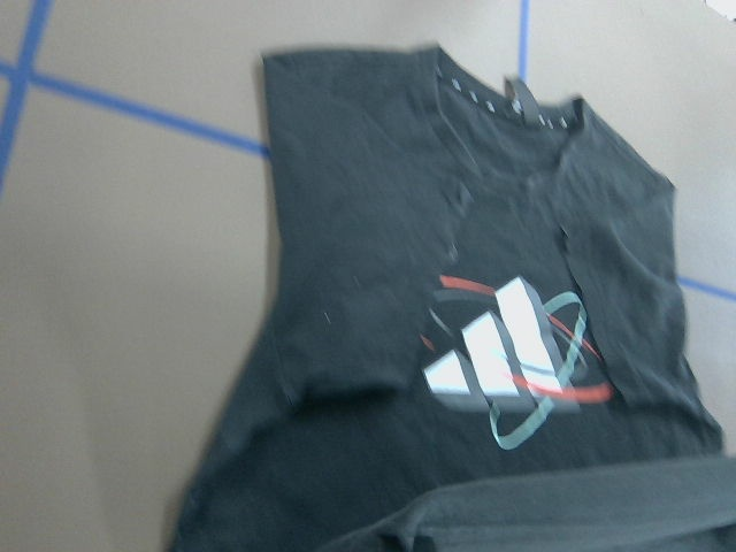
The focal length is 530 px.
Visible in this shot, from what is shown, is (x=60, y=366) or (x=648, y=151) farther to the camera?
(x=648, y=151)

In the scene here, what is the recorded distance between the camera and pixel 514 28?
1.383 ft

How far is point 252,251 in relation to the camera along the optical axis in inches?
11.98

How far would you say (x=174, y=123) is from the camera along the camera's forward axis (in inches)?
11.91

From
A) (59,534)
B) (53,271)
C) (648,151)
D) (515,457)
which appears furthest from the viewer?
(648,151)

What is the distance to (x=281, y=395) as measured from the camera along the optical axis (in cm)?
28.9

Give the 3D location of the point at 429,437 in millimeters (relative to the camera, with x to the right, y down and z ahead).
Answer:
(37, 95, 322)

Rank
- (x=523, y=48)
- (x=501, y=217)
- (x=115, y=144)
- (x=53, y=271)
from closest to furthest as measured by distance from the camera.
(x=53, y=271)
(x=115, y=144)
(x=501, y=217)
(x=523, y=48)

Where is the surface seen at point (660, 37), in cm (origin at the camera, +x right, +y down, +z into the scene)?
(26.7, -22.1, 48.6)

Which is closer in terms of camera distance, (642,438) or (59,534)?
(59,534)

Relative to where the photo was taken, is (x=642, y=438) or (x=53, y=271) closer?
(x=53, y=271)

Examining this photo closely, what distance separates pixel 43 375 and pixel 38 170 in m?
0.103

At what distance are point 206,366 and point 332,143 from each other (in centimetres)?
15.5

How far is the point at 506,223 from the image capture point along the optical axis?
0.386 m

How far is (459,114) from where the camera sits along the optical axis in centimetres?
38.3

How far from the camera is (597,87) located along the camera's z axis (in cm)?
44.3

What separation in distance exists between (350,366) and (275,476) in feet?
0.231

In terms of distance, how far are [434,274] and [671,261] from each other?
0.219 m

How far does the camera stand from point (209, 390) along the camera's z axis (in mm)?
280

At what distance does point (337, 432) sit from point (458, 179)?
191 mm

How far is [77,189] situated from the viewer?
0.276 m

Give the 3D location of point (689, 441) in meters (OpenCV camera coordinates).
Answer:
(0.242, 0.122, 0.403)

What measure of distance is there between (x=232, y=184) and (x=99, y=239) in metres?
0.077
